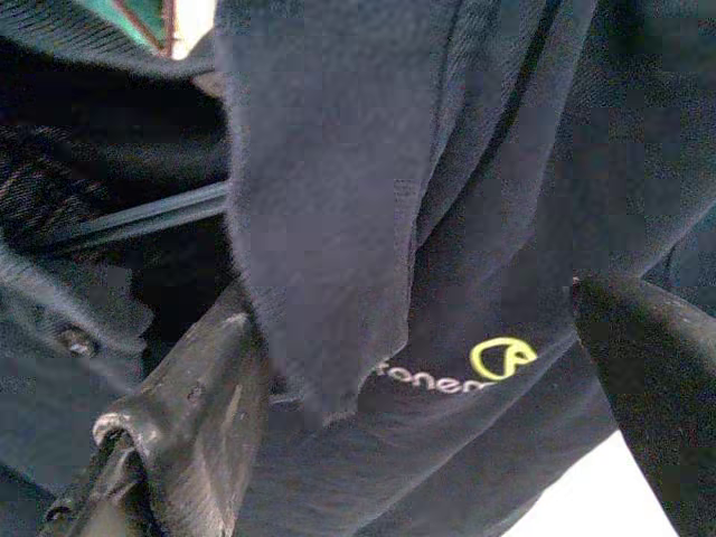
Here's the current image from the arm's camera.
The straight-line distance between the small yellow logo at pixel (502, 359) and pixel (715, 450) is 75 millimeters.
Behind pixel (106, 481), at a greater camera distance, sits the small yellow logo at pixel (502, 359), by 100 millimeters.
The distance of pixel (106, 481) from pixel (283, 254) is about 38 millimeters.
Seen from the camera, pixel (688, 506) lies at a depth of 70 millimeters.
